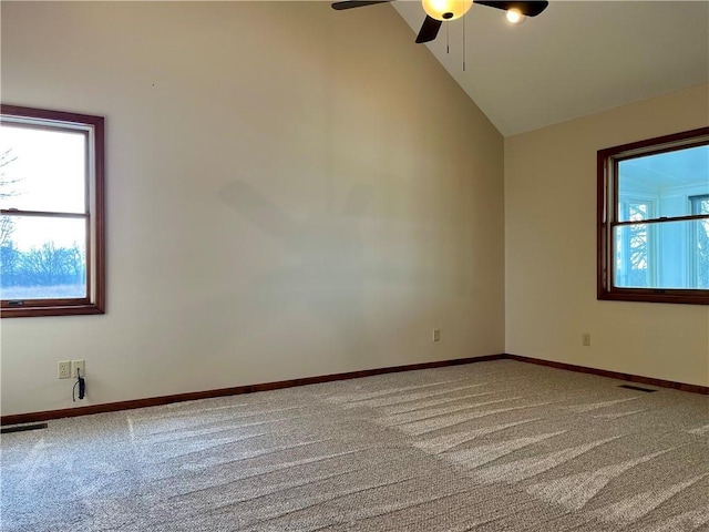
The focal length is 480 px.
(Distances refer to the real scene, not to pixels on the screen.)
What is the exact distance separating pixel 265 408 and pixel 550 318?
127 inches

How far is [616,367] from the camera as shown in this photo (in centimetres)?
455

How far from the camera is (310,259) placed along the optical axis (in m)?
4.26

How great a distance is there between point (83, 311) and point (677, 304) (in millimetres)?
4707

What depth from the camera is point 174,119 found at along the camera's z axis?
3631 millimetres

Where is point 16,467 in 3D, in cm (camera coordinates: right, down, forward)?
(-171, 102, 244)

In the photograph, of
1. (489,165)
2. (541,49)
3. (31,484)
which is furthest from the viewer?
(489,165)

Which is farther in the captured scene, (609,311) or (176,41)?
(609,311)

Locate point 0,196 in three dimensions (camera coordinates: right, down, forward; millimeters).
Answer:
(-2334, -457, 3170)

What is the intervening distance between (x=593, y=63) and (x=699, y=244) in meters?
1.81

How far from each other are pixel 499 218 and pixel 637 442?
3.21 metres

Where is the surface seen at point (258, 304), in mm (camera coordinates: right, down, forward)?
(-795, 317, 3990)

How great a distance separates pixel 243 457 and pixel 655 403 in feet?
9.95

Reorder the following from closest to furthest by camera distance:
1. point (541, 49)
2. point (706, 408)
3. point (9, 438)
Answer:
1. point (9, 438)
2. point (706, 408)
3. point (541, 49)

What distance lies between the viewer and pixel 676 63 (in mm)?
3904

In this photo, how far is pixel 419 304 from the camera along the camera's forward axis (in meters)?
4.93

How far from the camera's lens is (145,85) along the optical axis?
3.53 m

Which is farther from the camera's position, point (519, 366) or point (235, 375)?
point (519, 366)

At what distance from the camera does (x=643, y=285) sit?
4449mm

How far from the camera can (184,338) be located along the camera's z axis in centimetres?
367

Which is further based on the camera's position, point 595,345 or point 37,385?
point 595,345

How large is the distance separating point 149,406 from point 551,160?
177 inches

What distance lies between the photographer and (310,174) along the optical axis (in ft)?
14.0
